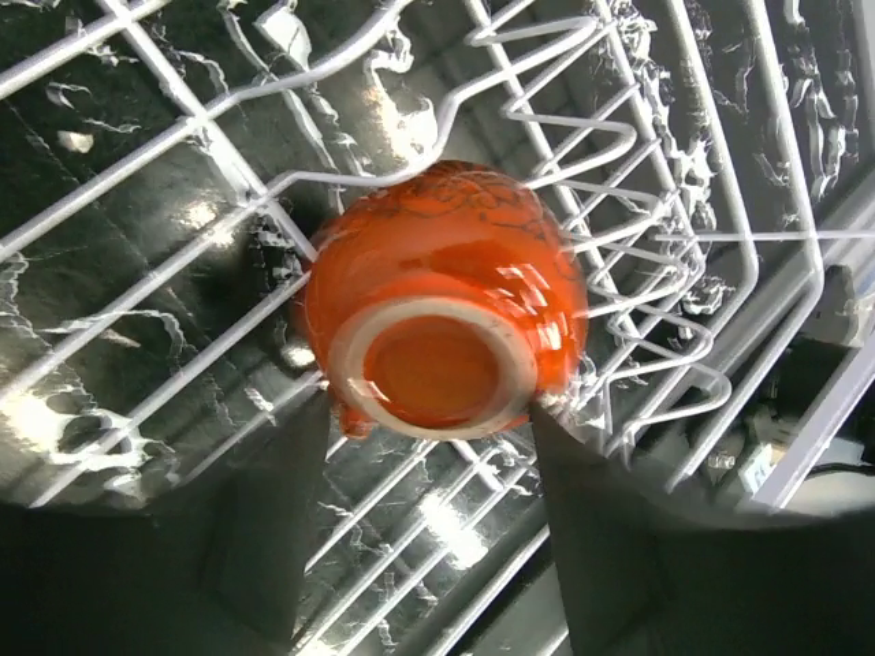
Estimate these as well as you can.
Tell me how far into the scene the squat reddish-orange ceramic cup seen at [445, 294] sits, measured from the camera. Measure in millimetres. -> 121 mm
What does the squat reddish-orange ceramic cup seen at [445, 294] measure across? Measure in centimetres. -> 7.1 cm
